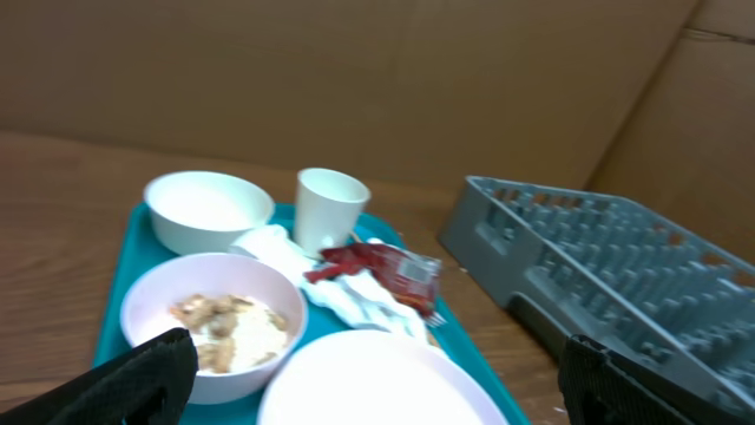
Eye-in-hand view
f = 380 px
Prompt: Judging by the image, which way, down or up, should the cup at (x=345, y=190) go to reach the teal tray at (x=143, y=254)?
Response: down

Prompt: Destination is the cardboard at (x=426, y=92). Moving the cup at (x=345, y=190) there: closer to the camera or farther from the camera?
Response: farther

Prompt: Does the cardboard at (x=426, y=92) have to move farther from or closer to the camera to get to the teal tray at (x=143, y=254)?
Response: closer

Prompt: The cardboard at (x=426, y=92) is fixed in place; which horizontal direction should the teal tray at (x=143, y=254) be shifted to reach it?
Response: right

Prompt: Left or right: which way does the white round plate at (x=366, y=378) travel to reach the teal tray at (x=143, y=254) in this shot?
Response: left

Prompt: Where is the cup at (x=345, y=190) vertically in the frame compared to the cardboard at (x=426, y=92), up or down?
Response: down

